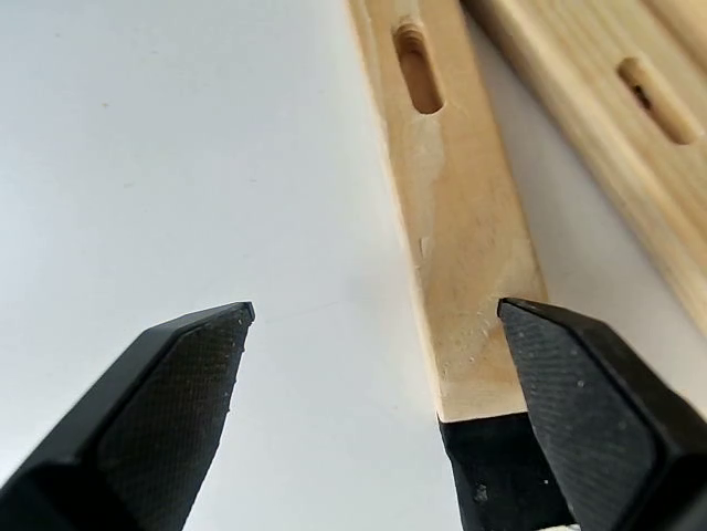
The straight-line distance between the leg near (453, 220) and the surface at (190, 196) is 4 inches.
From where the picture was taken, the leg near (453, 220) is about 4 inches away.
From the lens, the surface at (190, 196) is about 5 inches away.
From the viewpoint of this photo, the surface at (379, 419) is 4 inches away.
